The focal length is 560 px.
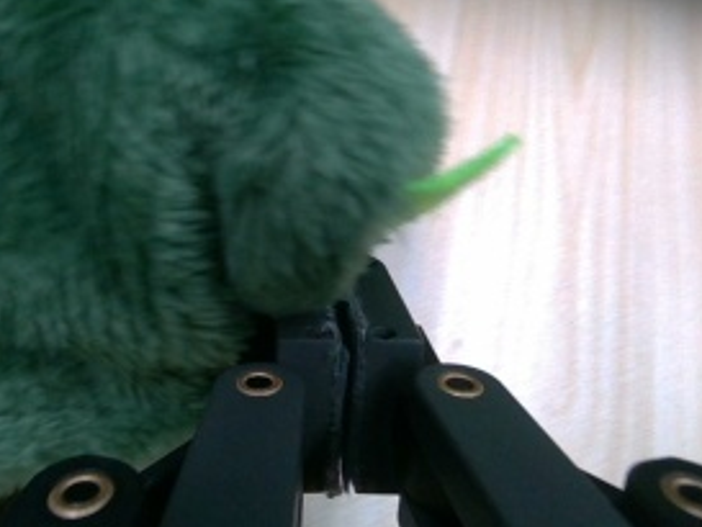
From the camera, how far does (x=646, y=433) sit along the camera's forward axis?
135mm

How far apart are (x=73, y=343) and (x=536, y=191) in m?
0.12

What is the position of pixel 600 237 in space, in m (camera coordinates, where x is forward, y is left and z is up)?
(0.156, -0.065, 0.007)

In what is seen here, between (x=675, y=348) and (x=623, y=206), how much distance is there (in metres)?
0.04

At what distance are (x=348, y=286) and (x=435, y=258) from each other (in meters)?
0.06

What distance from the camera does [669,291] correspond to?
154 mm

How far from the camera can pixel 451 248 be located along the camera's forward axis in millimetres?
143

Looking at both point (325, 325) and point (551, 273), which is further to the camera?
point (551, 273)

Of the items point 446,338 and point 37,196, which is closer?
point 37,196

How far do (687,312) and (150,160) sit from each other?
13.9 cm

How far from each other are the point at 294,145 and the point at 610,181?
0.12 meters

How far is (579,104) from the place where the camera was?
0.579 feet

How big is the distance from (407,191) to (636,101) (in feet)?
0.43

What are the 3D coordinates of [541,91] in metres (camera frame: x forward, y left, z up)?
(0.175, -0.056, 0.051)

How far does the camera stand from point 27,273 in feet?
0.26

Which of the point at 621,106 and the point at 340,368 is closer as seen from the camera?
the point at 340,368

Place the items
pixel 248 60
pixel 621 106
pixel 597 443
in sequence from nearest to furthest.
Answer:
1. pixel 248 60
2. pixel 597 443
3. pixel 621 106

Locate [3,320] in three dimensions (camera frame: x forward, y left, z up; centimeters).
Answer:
(8.1, 5.4, -0.9)

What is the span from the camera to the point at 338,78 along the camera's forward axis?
7.9 centimetres

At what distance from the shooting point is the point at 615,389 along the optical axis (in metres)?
0.14

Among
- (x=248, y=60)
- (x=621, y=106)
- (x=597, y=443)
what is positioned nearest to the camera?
(x=248, y=60)

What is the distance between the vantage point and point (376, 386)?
0.08 m

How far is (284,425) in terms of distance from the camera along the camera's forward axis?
6.2 cm
